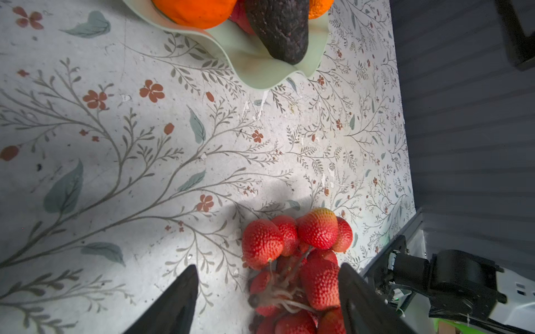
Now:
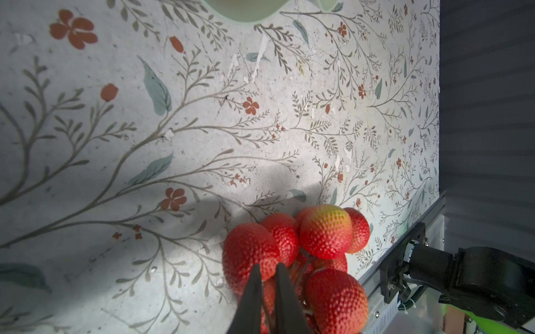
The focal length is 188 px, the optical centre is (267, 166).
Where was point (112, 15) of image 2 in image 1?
[173, 81]
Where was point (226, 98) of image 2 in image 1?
[240, 131]
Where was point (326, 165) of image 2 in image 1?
[314, 181]
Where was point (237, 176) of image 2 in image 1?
[248, 188]
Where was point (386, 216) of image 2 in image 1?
[368, 227]
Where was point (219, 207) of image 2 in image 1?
[236, 211]
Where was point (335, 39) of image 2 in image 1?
[316, 87]
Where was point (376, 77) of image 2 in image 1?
[349, 113]
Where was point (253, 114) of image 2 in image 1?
[259, 142]
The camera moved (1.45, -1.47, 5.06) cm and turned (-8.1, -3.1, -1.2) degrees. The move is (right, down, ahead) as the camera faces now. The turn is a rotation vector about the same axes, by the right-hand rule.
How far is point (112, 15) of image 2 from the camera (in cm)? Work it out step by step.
Same point in image 1: (173, 81)
Lens distortion: small, but non-square pixels can throw off triangulation
Depth ≈ 10.2 cm
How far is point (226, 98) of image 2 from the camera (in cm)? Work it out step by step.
Same point in image 1: (240, 131)
Lens distortion: small
Without the rotation = (240, 131) rotated by (8.1, 3.1, 1.2) degrees = (251, 102)
Disparity in x = 251 - 226 = 25 px
Pixels from centre = 251 - 267 = -16 px
Depth = (focal length * move right - pixels from centre * move ahead) / disparity = (188 * 1.45 - (-16) * 5.06) / 25 = (272.6 - (-80.96)) / 25 = 353.56 / 25 = 14.1 cm
